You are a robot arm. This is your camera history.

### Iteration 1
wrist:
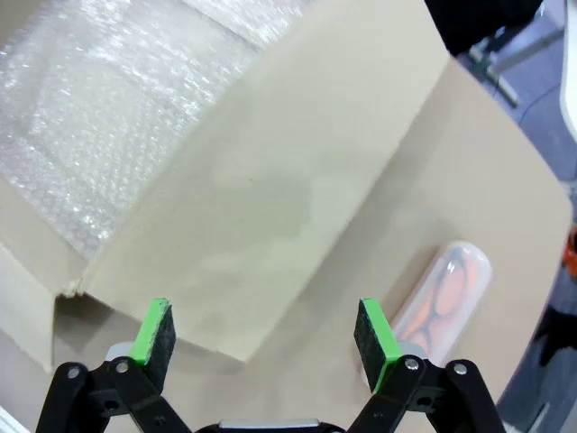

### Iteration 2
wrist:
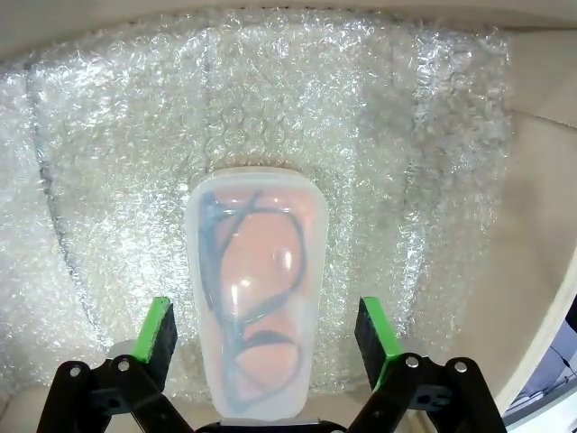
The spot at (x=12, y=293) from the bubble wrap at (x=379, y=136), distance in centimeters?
Around 24.3 centimeters, point to point.
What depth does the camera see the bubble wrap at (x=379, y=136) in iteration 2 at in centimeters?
Approximately 14.4 centimeters.
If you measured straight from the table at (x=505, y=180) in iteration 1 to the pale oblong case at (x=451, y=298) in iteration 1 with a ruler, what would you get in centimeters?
I'd say 15.6 centimeters.
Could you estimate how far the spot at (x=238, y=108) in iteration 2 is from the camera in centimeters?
Close to 13.2 centimeters.
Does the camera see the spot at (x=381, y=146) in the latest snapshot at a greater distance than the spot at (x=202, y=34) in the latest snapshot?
yep
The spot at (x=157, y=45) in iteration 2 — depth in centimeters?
Maybe 11.2 centimeters.
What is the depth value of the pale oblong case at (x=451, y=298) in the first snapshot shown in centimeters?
Estimated at 28.6 centimeters.
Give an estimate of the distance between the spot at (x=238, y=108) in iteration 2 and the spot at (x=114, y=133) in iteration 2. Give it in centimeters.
Roughly 5.8 centimeters in a straight line.
